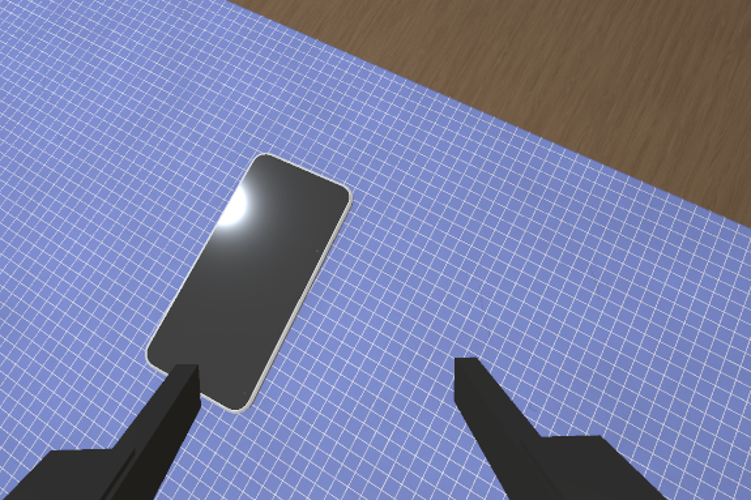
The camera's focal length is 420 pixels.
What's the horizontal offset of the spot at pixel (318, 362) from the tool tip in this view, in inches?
0.2 inches to the left.
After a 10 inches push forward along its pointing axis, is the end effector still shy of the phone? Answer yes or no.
No.
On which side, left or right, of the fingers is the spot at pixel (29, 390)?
Left.
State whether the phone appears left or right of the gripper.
Left.
